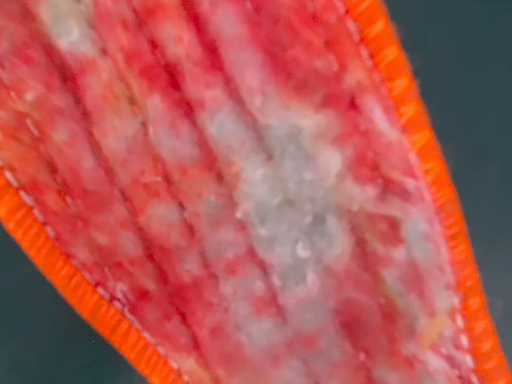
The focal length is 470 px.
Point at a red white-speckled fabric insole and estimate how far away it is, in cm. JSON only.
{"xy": [146, 45], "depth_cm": 8.4}
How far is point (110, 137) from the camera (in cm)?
8.7
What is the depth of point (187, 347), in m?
0.093
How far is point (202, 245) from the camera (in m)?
0.089
